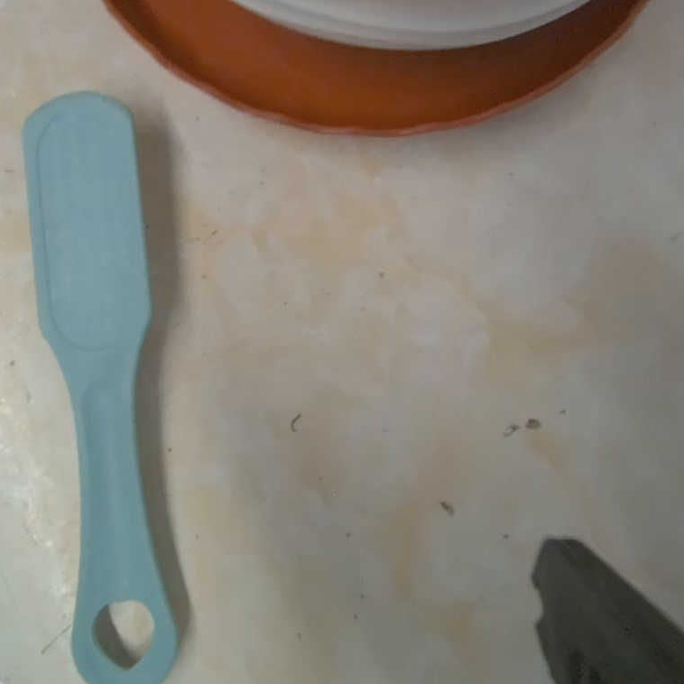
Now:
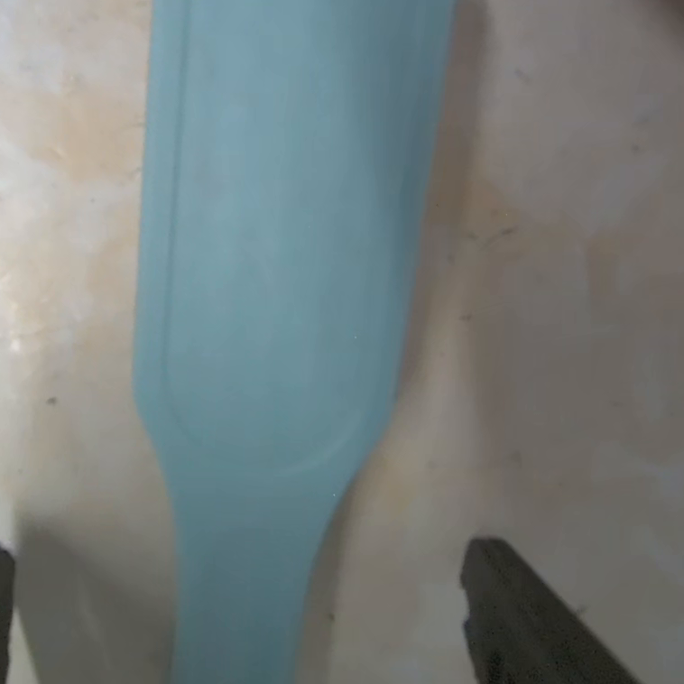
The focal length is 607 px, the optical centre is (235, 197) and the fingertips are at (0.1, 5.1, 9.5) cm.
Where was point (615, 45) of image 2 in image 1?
[241, 142]
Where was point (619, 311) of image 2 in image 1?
[275, 258]
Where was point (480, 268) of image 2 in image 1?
[204, 252]
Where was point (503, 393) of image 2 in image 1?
[230, 310]
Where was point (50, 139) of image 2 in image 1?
out of view
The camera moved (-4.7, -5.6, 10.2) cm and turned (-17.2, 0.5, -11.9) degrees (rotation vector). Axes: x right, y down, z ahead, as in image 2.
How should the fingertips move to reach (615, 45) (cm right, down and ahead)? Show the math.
Match in image 1: (241, 142)
Lens distortion: small
With the camera's turn undone = (241, 142) rotated by (17.2, -0.5, 11.9) degrees = (268, -49)
Shift in x = 268 - 615 = -347 px
Pixels from centre = 268 - 235 = 33 px
Depth = (focal length · move right - pixels from centre · move ahead) / shift = (607 · (-4.7) - 33 · 10.2) / (-347) = (-2852.9 - 336.6) / (-347) = -3189.5 / (-347) = 9.2 cm
Right of the camera = (x - centre x) · depth / focal length = (615 - 235) · 9.2 / 607 = 5.8 cm
Down from the camera = (y - centre y) · depth / focal length = (45 - 197) · 9.2 / 607 = -2.3 cm
Offset = (right, down, depth) - fingertips = (5.8, -2.3, 9.2) - (0.1, 5.1, 9.5) = (5.7, -7.4, -0.3) cm
Would closing now pinch that exact spot? no
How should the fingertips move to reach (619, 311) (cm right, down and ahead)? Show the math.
Match in image 1: (275, 258)
Lens distortion: small
With the camera's turn undone = (275, 258) rotated by (17.2, -0.5, 11.9) degrees = (276, 82)
Shift in x = 276 - 619 = -343 px
Pixels from centre = 276 - 235 = 41 px
Depth = (focal length · move right - pixels from centre · move ahead) / shift = (607 · (-4.7) - 41 · 10.2) / (-343) = (-2852.9 - 418.2) / (-343) = -3271.1 / (-343) = 9.5 cm
Right of the camera = (x - centre x) · depth / focal length = (619 - 235) · 9.5 / 607 = 6.0 cm
Down from the camera = (y - centre y) · depth / focal length = (311 - 197) · 9.5 / 607 = 1.8 cm
Offset = (right, down, depth) - fingertips = (6.0, 1.8, 9.5) - (0.1, 5.1, 9.5) = (5.9, -3.3, 0.0) cm
Would closing now pinch that exact spot? no
